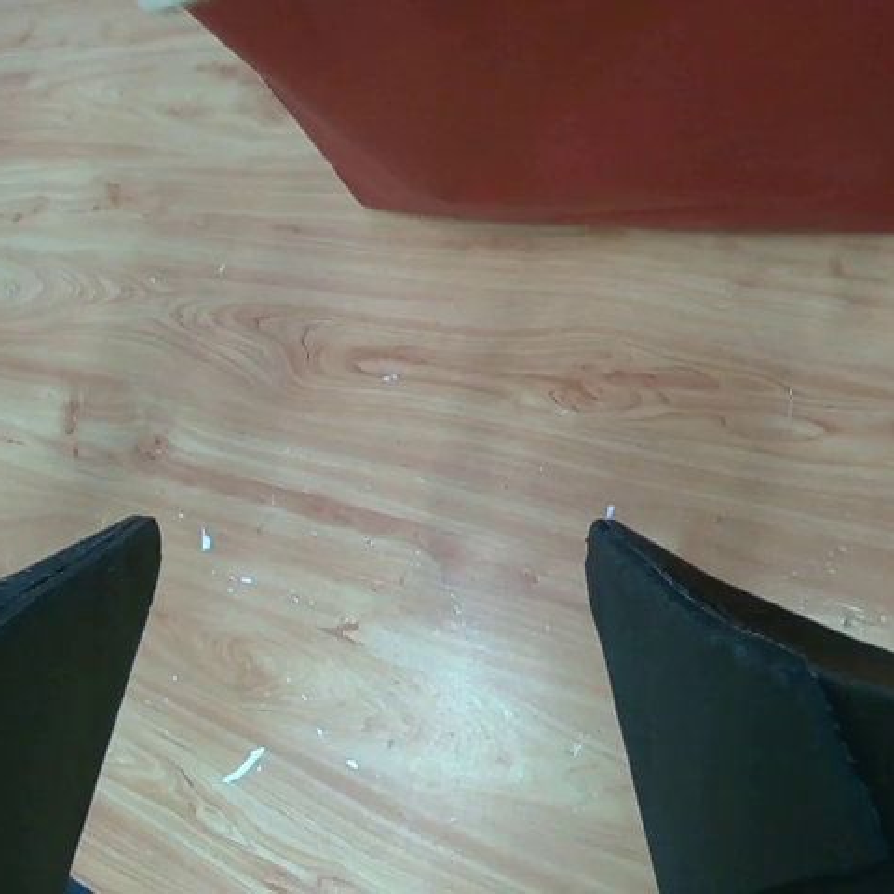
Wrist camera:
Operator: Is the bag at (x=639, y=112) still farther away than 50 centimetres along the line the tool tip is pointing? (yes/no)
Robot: No.
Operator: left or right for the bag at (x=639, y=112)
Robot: Right.
